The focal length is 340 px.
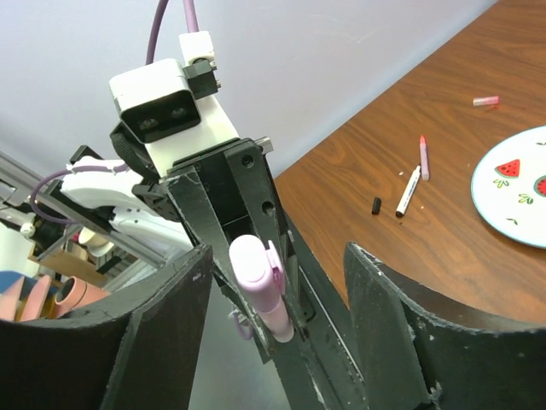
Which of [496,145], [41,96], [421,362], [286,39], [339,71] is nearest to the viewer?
[421,362]

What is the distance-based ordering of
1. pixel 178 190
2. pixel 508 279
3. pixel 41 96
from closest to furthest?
pixel 178 190
pixel 508 279
pixel 41 96

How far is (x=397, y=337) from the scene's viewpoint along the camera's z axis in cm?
8.1

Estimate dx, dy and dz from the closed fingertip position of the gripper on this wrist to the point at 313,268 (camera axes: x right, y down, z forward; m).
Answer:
(0.061, 0.085, 0.447)

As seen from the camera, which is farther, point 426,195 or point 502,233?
point 426,195

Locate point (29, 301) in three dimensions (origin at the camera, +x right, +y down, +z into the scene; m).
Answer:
(-1.631, 0.591, 2.158)

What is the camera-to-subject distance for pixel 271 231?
211 mm

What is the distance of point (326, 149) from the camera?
75.8 centimetres

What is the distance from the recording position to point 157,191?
34.7cm

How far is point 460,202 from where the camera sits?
20.42 inches

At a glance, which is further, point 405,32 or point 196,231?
point 405,32

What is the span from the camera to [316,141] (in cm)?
79.3

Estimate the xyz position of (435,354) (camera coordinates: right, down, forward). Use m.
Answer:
(0.029, 0.027, 0.061)

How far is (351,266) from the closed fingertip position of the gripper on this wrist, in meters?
0.034

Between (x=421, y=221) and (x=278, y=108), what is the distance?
0.386 meters

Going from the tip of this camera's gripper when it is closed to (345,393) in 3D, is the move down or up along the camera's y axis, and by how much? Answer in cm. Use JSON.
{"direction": "down", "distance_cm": 23.0}

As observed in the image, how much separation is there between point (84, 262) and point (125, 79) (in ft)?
3.951

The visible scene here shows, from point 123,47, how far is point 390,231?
0.548 meters

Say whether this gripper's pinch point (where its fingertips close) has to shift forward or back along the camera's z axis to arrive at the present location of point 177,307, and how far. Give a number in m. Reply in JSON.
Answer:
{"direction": "back", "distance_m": 0.048}

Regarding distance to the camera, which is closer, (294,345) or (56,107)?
(294,345)

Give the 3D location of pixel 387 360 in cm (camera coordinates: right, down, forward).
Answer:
(2.9, 4.0, 8.9)

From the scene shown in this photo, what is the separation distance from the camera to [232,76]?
0.660 metres

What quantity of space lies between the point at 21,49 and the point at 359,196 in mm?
607

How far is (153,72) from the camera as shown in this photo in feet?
0.605

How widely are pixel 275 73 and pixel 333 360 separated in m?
0.545

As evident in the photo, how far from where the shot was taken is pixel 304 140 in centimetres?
79.7

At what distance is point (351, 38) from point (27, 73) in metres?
0.600
